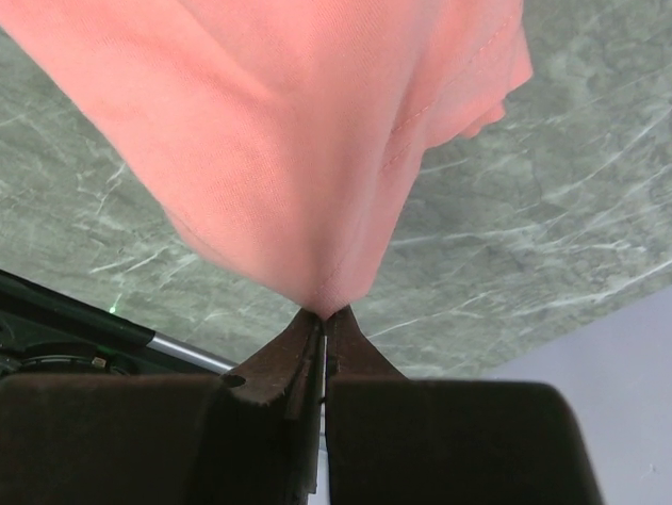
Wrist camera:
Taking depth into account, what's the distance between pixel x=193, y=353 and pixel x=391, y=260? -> About 14.0 cm
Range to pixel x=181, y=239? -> About 19.5 cm
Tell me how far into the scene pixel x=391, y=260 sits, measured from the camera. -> About 23.0 cm
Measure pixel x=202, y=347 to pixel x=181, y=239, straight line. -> About 9.7 cm
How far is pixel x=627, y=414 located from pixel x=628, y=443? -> About 1.9 cm
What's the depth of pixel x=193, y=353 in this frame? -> About 26.7 cm
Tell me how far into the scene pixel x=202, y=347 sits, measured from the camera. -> About 26.5 cm
